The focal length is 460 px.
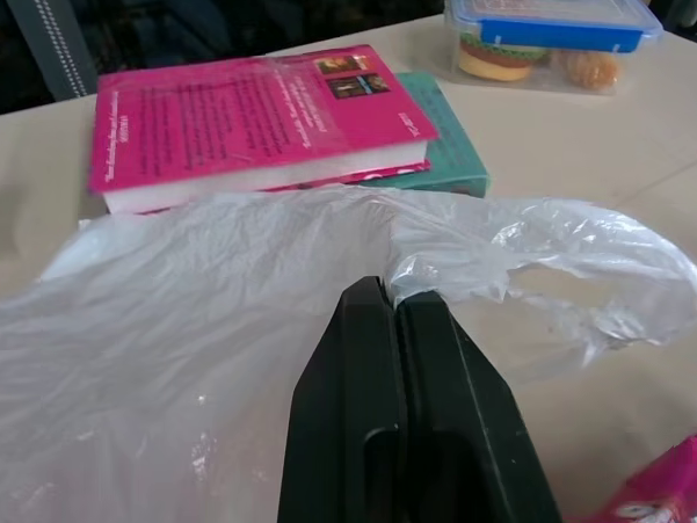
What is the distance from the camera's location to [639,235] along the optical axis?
0.105m

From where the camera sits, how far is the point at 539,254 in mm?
105

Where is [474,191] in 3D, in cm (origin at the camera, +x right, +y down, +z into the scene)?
(10.2, -5.6, 37.1)

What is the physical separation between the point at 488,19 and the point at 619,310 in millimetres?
433

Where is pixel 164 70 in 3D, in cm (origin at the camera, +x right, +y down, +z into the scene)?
(-16.3, -16.9, 39.7)

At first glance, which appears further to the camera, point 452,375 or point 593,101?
point 593,101

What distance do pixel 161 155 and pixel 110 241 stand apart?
0.367ft

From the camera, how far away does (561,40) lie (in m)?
0.450

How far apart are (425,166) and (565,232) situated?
0.264 metres

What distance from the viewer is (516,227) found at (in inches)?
4.37

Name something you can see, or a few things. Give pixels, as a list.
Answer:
- plastic bag [202, 306]

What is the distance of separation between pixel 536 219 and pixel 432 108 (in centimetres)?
35.2

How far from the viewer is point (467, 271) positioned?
94 mm

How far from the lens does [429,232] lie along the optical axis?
0.348 ft

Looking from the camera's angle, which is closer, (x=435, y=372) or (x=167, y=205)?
(x=435, y=372)

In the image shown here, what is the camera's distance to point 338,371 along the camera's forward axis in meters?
0.065

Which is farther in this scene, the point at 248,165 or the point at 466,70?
the point at 466,70

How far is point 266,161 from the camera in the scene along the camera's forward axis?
1.027 feet
